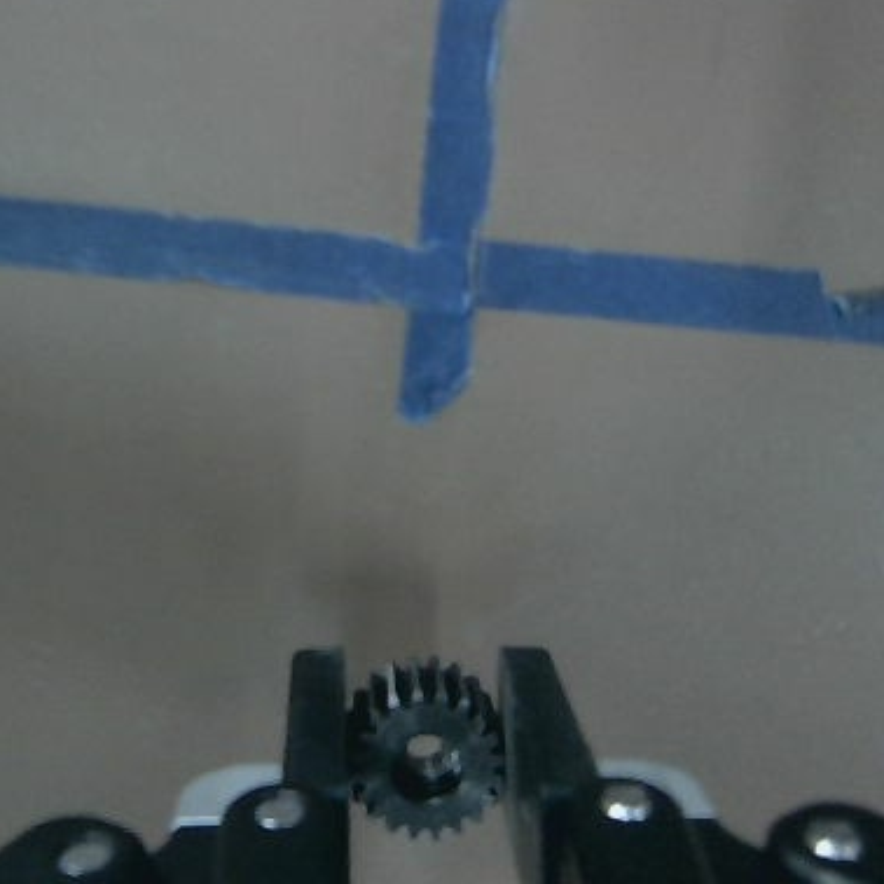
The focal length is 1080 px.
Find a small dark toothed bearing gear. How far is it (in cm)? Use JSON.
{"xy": [426, 730], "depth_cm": 14.9}
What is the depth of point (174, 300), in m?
0.177
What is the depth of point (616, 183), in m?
0.174
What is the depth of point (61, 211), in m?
0.174
